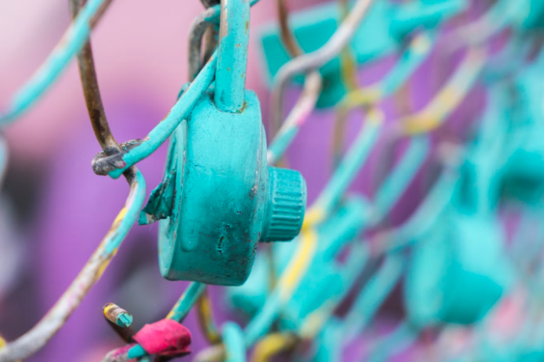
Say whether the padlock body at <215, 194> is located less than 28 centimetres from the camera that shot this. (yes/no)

yes

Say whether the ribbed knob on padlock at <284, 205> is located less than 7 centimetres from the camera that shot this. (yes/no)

no

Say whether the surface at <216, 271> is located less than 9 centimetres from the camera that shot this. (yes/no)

no

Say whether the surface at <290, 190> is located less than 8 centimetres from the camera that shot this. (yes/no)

no

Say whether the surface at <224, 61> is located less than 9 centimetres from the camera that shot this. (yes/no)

no

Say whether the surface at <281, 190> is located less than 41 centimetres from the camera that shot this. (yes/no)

yes

